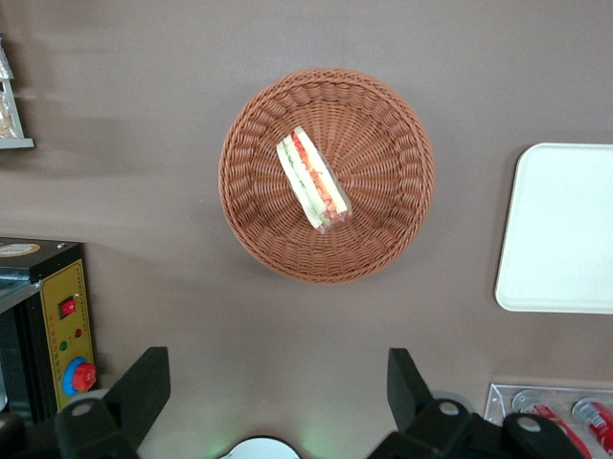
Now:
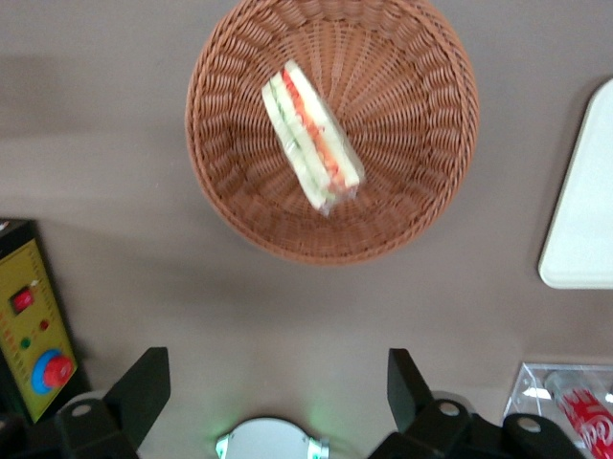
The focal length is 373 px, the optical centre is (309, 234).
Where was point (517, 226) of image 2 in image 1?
[475, 258]
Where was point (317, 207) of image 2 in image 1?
[316, 227]
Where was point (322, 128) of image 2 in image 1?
[320, 172]
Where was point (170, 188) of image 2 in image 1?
[197, 220]
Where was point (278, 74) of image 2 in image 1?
[288, 135]
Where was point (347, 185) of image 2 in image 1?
[338, 211]
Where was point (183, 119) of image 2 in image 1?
[217, 165]
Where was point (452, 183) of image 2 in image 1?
[418, 218]
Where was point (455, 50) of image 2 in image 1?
[415, 123]
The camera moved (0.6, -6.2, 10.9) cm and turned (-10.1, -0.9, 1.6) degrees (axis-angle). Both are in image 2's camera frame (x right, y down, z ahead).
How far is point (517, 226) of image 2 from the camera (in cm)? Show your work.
In image 1: (475, 258)
Lens distortion: small
Without the rotation = (475, 258) rotated by (10.1, 0.9, -1.6) degrees = (483, 187)
Disparity in y = 187 - 226 = -39 px
Pixels from centre = 187 - 234 = -47 px
Depth = (focal length × move down - pixels from centre × move ahead) / disparity = (373 × (-6.2) - (-47) × 10.9) / (-39) = (-2312.6 - (-512.3)) / (-39) = -1800.3 / (-39) = 46.2 cm
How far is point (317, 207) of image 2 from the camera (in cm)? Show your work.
In image 1: (316, 227)
Lens distortion: small
Without the rotation = (316, 227) rotated by (10.1, 0.9, -1.6) degrees = (321, 160)
Disparity in y = 160 - 207 = -47 px
Pixels from centre = 160 - 234 = -74 px
Depth = (focal length × move down - pixels from centre × move ahead) / disparity = (373 × (-6.2) - (-74) × 10.9) / (-47) = (-2312.6 - (-806.6)) / (-47) = -1506 / (-47) = 32.0 cm
